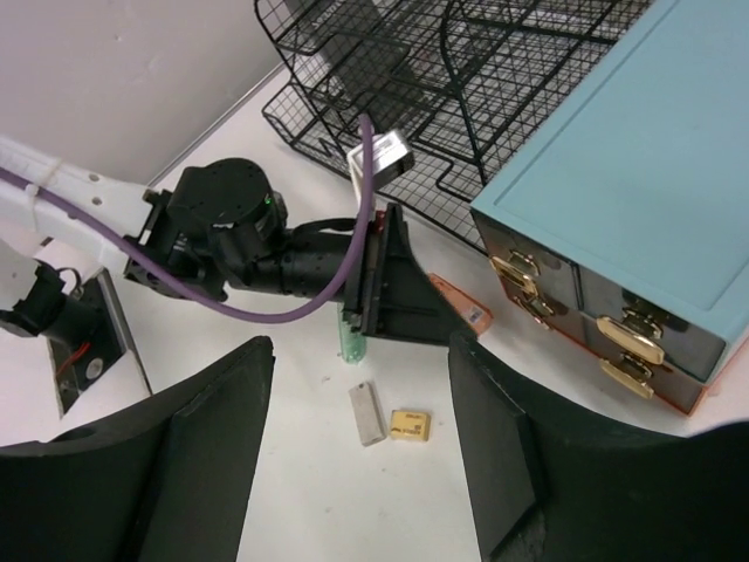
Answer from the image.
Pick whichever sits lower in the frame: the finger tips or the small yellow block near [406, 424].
In the frame, the small yellow block near [406, 424] appears lower than the finger tips.
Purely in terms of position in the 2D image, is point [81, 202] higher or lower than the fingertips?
Point [81, 202] is higher in the 2D image.
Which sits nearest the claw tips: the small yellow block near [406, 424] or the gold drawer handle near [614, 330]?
The gold drawer handle is the nearer one.
